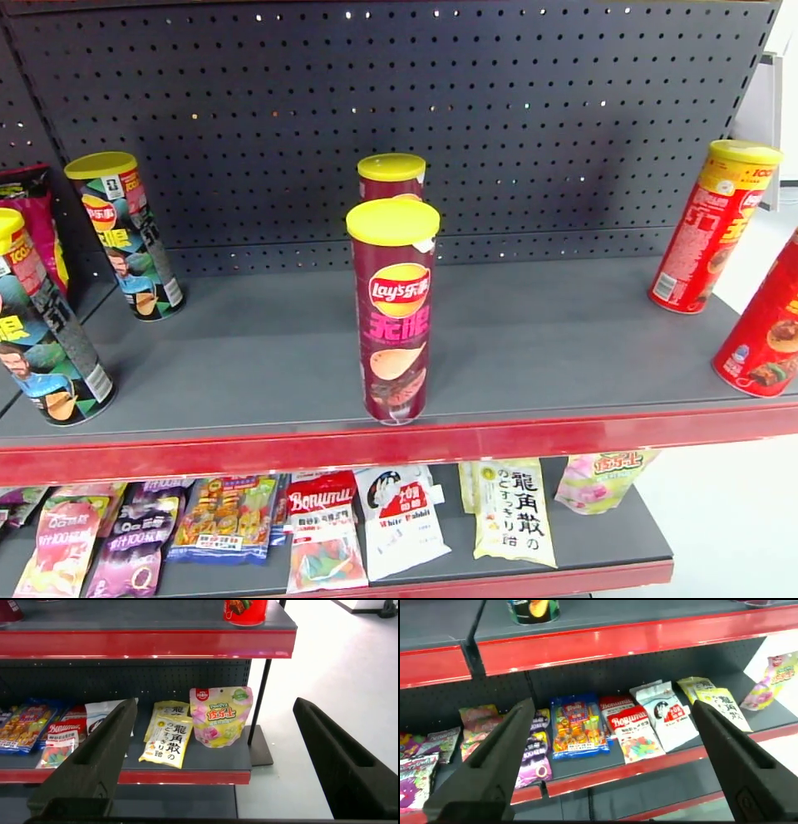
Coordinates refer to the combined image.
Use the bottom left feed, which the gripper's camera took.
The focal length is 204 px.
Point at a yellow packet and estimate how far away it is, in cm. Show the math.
Position in the image: (169, 734)
Opposite edges: (151, 735), (186, 744)
Apparent size = sqrt((186 - 151)^2 + (744 - 735)^2) = 36 px
Real size: about 11.8 cm
Depth = focal length * real size / apparent size = 204 * 11.8 / 36 = 66.9 cm
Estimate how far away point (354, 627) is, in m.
2.25
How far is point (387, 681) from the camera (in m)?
1.68
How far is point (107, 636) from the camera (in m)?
0.30
